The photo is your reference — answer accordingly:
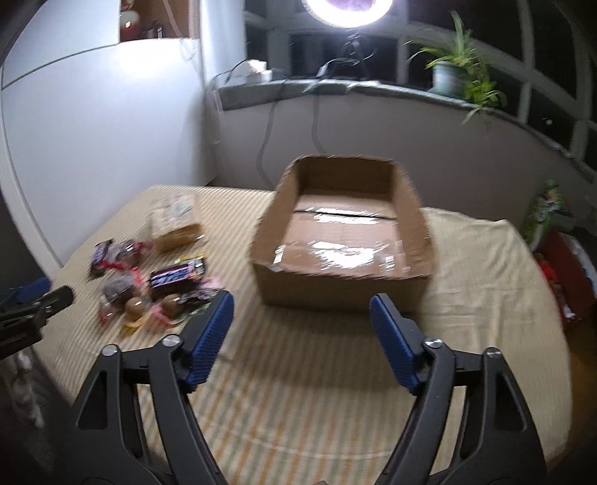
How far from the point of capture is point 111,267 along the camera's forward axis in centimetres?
23.3

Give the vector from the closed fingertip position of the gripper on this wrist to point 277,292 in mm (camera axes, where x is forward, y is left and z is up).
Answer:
(78, 22, -16)

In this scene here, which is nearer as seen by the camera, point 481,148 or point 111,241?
point 111,241

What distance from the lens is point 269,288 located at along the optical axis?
207mm

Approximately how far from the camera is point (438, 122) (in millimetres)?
488

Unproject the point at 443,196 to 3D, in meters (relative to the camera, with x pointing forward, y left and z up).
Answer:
(0.612, -0.447, 0.122)

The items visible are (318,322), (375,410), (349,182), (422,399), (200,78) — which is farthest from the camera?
(200,78)

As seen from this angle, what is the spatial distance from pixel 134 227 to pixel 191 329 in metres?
0.385

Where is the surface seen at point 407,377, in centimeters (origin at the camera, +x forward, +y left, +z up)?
(6.2, -3.7, -4.9)

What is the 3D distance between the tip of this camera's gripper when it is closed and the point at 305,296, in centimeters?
7.4

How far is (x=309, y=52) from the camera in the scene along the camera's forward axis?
105.5 centimetres

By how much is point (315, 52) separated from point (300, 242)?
52.75 inches

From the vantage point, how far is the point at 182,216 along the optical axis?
0.307m

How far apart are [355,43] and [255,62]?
12.62 inches

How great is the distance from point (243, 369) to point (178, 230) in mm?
210

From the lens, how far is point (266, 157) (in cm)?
68.4

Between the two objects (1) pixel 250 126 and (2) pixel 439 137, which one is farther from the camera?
(1) pixel 250 126

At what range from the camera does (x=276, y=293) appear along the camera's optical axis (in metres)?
0.210

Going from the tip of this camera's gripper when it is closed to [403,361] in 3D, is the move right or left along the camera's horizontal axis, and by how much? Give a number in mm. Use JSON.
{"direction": "right", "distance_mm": 36}

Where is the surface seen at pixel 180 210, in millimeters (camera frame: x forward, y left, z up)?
(319, 184, 40)

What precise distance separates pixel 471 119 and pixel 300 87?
19.33 inches

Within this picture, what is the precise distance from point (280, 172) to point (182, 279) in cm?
53.7

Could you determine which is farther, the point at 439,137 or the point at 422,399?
the point at 439,137

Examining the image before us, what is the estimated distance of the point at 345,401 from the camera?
0.146 m

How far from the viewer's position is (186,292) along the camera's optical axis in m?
0.229

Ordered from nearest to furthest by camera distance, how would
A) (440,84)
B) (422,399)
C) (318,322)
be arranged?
(422,399), (318,322), (440,84)

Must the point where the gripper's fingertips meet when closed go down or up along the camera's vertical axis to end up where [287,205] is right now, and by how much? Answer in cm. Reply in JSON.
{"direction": "up", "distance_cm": 7.9}
